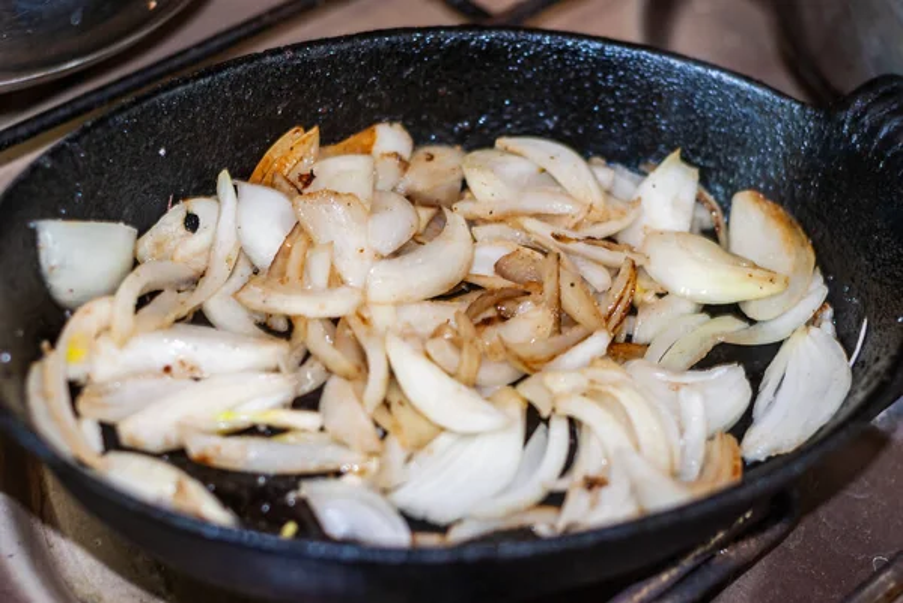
How wide is the sliced onion at pixel x=185, y=354, for grasping purposes in cm? Leave out the unit. 1.5
What does the chunk of onion at pixel x=706, y=269 measure lengthwise in cm? Leave out the unit. 4.6
Hey, how wide's the chunk of onion at pixel x=706, y=269 in cm? Leave out the unit. 2.0
